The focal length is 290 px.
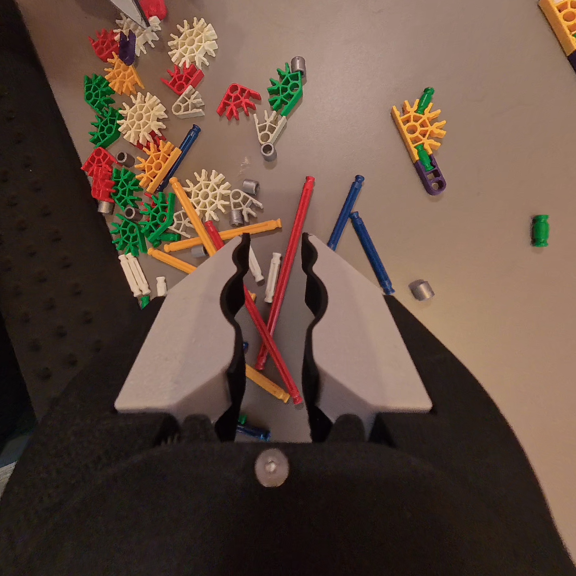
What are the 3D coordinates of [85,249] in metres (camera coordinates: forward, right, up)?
(0.202, -0.145, 0.029)

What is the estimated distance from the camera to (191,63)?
20.2cm

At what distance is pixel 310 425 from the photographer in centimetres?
19.6

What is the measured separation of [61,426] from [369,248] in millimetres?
164

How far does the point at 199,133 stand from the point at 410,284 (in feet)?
0.590

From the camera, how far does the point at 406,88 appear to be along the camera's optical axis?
18.0cm

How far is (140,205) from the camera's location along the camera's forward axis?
212 mm

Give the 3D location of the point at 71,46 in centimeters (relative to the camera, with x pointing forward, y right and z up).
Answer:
(22.0, -18.2, 20.3)

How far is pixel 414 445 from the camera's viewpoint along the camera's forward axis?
0.198 ft

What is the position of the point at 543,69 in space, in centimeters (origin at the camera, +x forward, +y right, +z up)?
(16.8, 14.8, 12.9)

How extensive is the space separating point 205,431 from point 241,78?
228 mm

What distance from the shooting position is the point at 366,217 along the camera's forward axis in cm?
18.7

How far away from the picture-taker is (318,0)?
7.36 inches

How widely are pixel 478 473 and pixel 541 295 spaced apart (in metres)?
0.161

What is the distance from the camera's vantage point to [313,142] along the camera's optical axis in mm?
191

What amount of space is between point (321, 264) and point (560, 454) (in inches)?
7.04

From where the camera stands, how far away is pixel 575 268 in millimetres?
169

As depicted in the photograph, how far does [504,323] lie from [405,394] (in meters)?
0.145
